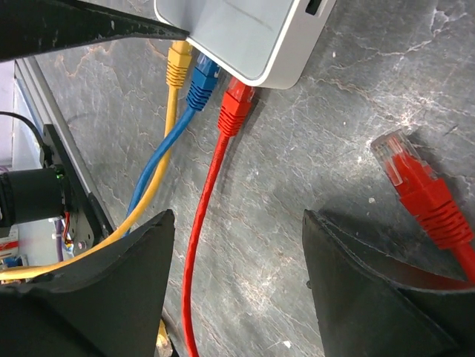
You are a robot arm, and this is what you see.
> Sweeping your eyes across from the left edge, would the red connector at (x=426, y=198) be seen after or before the midpoint?
after
> If the photo is revealed on screen with an upward wipe, which of the red plug at (x=238, y=96) or the red connector at (x=426, y=198) shows up first?
the red connector
> If someone denied that the red connector at (x=426, y=198) is farther from the camera than the red plug at (x=238, y=96), would they be right or wrong?
right
> To get the red connector at (x=426, y=198) sharp after focusing on the red plug at (x=238, y=96), would the focus have to move closer in?
yes
> To approach the red connector at (x=426, y=198) from the side away from the red plug at (x=238, y=96), do I come in from the left or right, in the camera view?
right
